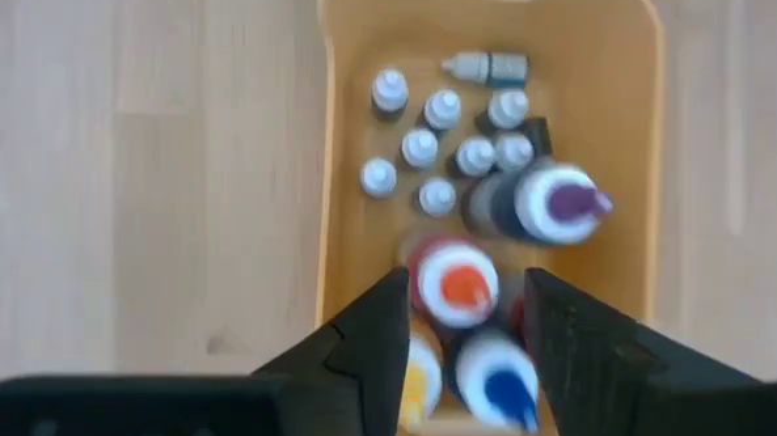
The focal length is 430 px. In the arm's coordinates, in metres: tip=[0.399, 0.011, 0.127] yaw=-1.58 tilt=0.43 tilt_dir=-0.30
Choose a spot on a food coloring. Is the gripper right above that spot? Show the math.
Food coloring: at (451, 283)
Going straight down, the gripper lands at: (434, 277)
Error right in the image ≈ 0.006 m
Error up in the image ≈ -0.002 m
Image right, in the arm's axes = (cos(yaw), sin(yaw)) = (cos(-1.58), sin(-1.58)) = (-0.009, -1.000)
Image up, in the arm's axes = (-sin(yaw), cos(yaw)) = (1.000, -0.009)
Move = error right · image right + error up · image up = 0.006 · (-0.009, -1.000) + (-0.002) · (1.000, -0.009) = (-0.002, -0.006) m
Goal = tip + move = (0.399, 0.011) + (-0.002, -0.006) = (0.397, 0.005) m
Length of the move = √((-0.002)² + (-0.006)²) = 0.006 m
Lined up (within 0.02 m)? 0.006 < 0.02, so yes
